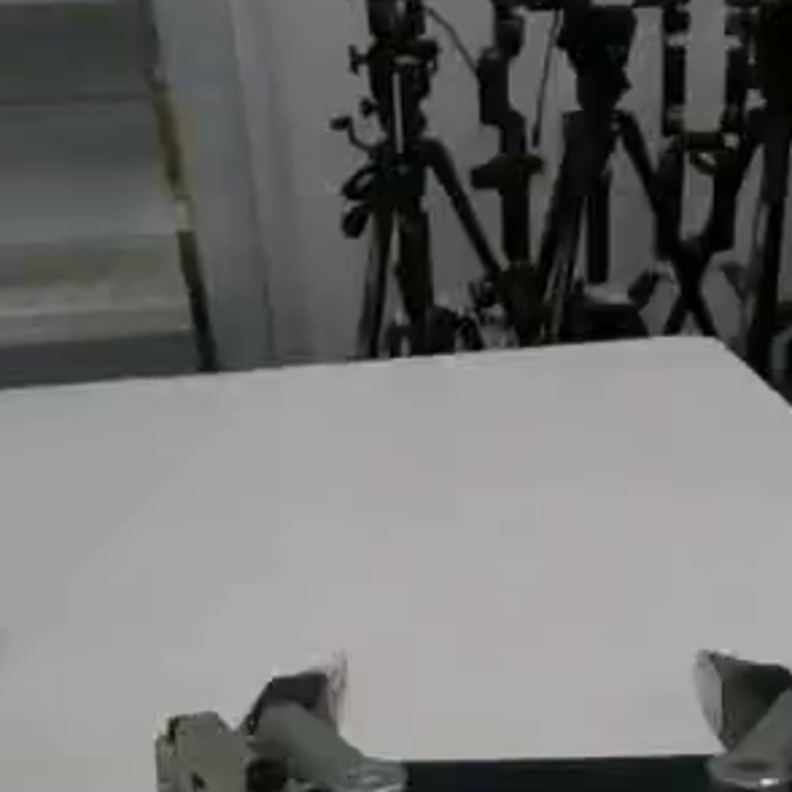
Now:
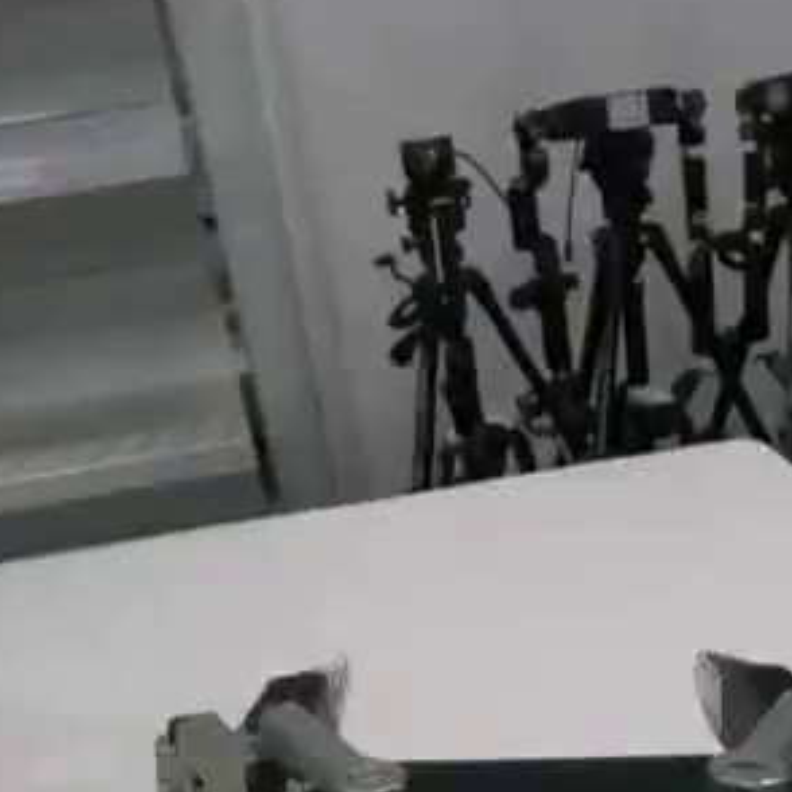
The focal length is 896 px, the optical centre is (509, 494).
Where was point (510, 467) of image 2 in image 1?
[460, 351]
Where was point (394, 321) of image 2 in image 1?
[348, 191]
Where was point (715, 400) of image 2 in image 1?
[671, 306]
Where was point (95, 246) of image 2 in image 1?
[27, 73]
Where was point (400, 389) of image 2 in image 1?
[349, 261]
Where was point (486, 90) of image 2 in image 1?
out of view
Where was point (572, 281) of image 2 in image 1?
[537, 164]
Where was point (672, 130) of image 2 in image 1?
[656, 14]
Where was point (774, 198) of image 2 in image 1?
[754, 99]
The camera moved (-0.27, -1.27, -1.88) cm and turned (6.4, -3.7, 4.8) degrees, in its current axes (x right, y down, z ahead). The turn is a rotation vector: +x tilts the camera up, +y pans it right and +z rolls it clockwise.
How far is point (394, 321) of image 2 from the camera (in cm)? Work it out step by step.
Match in image 1: (348, 191)
Lens distortion: small
Without the rotation = (348, 191) rotated by (-6.4, 3.7, -4.8) degrees = (391, 313)
Shift in y = 313 - 321 = -8 px, too small to triangulate
Depth ≈ 138.2 cm
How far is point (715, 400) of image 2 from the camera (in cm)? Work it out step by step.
Match in image 1: (671, 306)
Lens distortion: small
Without the rotation = (671, 306) rotated by (-6.4, 3.7, -4.8) degrees = (716, 391)
Shift in y = 391 - 400 = -9 px, too small to triangulate
Depth ≈ 147.2 cm
